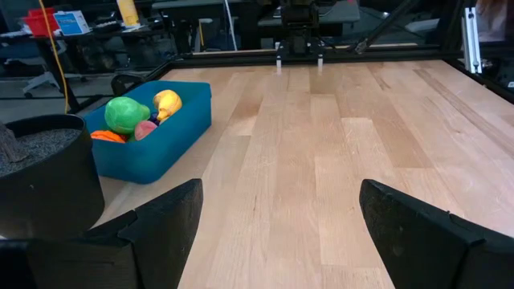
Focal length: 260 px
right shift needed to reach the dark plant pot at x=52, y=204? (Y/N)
N

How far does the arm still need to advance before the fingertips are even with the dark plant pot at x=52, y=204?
11.3 cm

